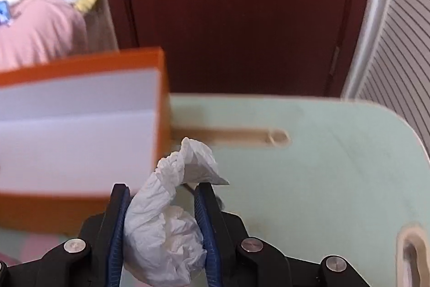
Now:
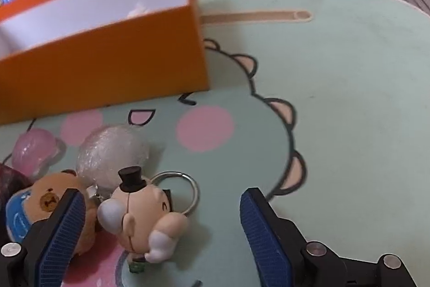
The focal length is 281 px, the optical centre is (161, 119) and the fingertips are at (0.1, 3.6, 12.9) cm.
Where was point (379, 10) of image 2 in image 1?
[361, 127]
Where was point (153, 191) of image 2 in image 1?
out of view
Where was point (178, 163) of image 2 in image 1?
out of view
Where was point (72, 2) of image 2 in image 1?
[39, 91]
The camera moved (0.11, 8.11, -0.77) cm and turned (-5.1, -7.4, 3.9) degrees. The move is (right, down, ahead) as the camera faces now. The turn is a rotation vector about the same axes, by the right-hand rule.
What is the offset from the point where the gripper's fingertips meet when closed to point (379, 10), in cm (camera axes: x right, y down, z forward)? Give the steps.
In image 1: (361, 127)
Lens distortion: too large to triangulate
Estimated depth ≈ 19.5 cm
Right of the camera ≈ 21.1 cm
Down from the camera ≈ -10.6 cm
Offset = (right, down, depth) - fingertips = (21.1, -10.6, 19.5) - (0.1, 3.6, 12.9) = (21.0, -14.2, 6.6) cm
If I closed now, would that point be between the fingertips? no
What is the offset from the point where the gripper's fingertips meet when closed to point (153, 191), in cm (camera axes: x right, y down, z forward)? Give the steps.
In image 1: out of view, so can't triangulate
Estimated depth ≈ 11.9 cm
Right of the camera = (x - centre x) × depth / focal length = (153 - 161) × 11.9 / 281 = -0.3 cm
Down from the camera = (y - centre y) × depth / focal length = (191 - 119) × 11.9 / 281 = 3.0 cm
Offset = (right, down, depth) - fingertips = (-0.3, 3.0, 11.9) - (0.1, 3.6, 12.9) = (-0.4, -0.6, -1.0) cm
If I closed now, would that point be between the fingertips? yes
